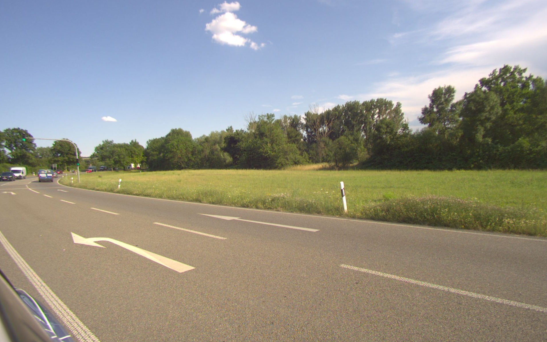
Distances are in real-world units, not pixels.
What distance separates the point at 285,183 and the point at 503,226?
15265 mm

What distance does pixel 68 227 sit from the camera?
800cm

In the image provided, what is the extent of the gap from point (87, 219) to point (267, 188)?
1068 centimetres

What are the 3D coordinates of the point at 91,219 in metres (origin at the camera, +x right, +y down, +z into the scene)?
(-5.92, 1.54, 9.23)

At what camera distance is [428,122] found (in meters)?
43.5

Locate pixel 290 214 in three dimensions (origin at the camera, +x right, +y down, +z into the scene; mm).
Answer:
(551, 1394, 9448)

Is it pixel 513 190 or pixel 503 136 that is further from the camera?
pixel 503 136

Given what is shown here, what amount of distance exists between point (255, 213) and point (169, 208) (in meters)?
4.24

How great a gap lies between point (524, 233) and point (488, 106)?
35.3m

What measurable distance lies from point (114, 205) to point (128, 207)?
64.1 inches

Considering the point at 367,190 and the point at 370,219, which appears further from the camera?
the point at 367,190

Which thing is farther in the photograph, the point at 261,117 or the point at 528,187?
the point at 261,117

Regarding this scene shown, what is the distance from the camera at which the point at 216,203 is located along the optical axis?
12.9 metres

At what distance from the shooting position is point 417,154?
130 ft

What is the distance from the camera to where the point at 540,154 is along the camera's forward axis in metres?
30.1

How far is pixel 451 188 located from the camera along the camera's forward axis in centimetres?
1414

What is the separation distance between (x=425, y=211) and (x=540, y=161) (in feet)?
105

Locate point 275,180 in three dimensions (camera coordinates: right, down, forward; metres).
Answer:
(0.19, 0.83, 24.65)

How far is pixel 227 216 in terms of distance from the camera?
30.3ft

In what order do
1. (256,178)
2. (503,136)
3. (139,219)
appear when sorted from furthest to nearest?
(503,136)
(256,178)
(139,219)

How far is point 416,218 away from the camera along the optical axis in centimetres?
763

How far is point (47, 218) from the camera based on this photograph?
9756 mm

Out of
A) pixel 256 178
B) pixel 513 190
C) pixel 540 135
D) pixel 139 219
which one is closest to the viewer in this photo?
pixel 139 219
